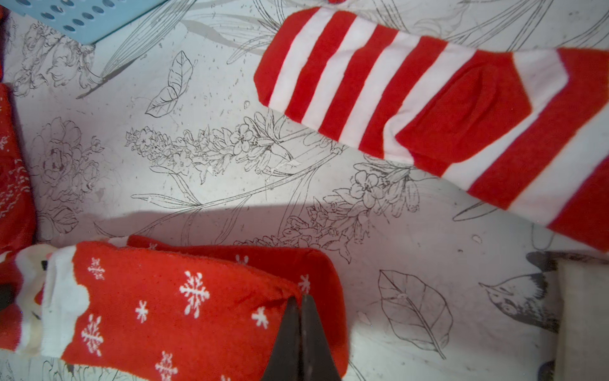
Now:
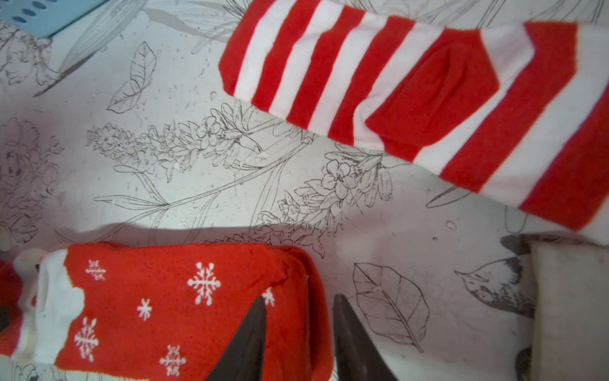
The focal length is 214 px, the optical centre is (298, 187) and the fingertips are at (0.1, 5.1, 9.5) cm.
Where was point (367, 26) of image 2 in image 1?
[399, 45]
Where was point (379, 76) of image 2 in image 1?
[409, 93]
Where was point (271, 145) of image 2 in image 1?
[302, 154]
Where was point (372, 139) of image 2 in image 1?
[401, 153]
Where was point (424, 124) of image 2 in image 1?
[454, 142]
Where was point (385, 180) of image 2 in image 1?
[412, 192]
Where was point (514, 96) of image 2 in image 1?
[545, 120]
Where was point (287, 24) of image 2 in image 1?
[321, 41]
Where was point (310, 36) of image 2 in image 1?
[343, 53]
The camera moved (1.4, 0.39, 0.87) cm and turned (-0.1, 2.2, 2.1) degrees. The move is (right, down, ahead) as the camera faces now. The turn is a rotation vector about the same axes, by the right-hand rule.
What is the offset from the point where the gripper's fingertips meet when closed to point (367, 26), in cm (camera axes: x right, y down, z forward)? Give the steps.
Match in image 1: (399, 45)
Lens distortion: small
Corrected for the turn = (399, 45) rotated by (0.1, -2.2, -2.1) degrees = (384, 43)
Disparity in x = 384 - 367 = 17 px
Pixels from centre = 384 - 298 = 86 px
Depth = (focal length * move right - pixels from centre * move ahead) / disparity = (214 * 1.4 - 86 * 0.87) / 17 = (299.6 - 74.82) / 17 = 224.78 / 17 = 13.2 cm
Right of the camera ≈ 4.2 cm
Down from the camera ≈ -9.2 cm
Offset = (right, down, depth) - fingertips = (4.2, -9.2, 13.2) - (0.1, 5.1, 9.5) = (4.1, -14.3, 3.7) cm
Would the fingertips close on that exact spot? no
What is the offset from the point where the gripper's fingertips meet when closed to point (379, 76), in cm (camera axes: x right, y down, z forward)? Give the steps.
Match in image 1: (409, 93)
Lens distortion: small
Corrected for the turn = (409, 93) rotated by (0.1, -2.2, -2.1) degrees = (395, 91)
Disparity in x = 395 - 379 = 16 px
Pixels from centre = 395 - 298 = 97 px
Depth = (focal length * move right - pixels from centre * move ahead) / disparity = (214 * 1.4 - 97 * 0.87) / 16 = (299.6 - 84.39) / 16 = 215.21 / 16 = 13.5 cm
Right of the camera ≈ 5.1 cm
Down from the camera ≈ -6.5 cm
Offset = (right, down, depth) - fingertips = (5.1, -6.5, 13.5) - (0.1, 5.1, 9.5) = (5.0, -11.6, 4.0) cm
Would the fingertips close on that exact spot? no
